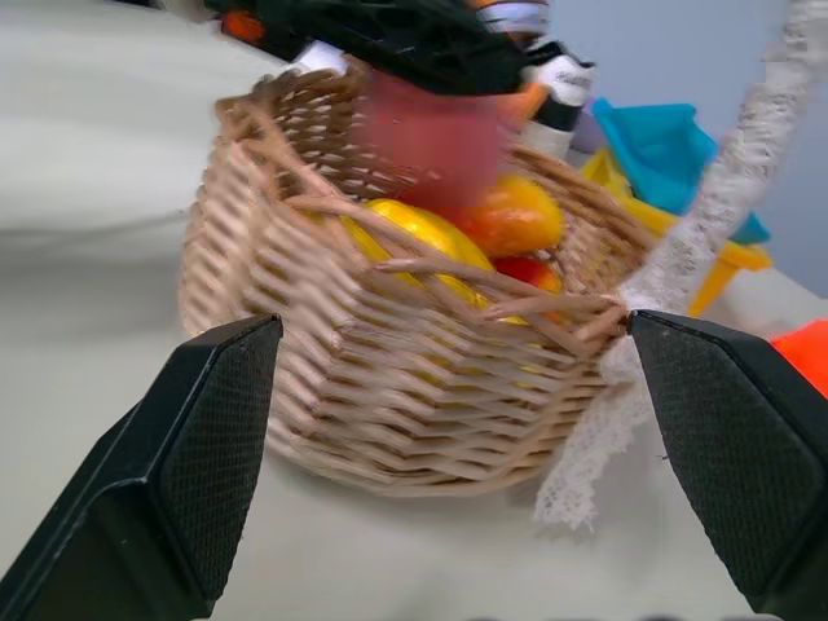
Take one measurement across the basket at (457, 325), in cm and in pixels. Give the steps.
Physical size ~ 16.6 cm
Endpoints: (195, 204), (600, 392)
Size in the image = sqrt((600 - 195)**2 + (392 - 204)**2) = 447 px
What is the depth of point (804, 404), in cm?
6.4
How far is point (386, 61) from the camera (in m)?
0.150
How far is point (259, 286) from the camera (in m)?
0.167
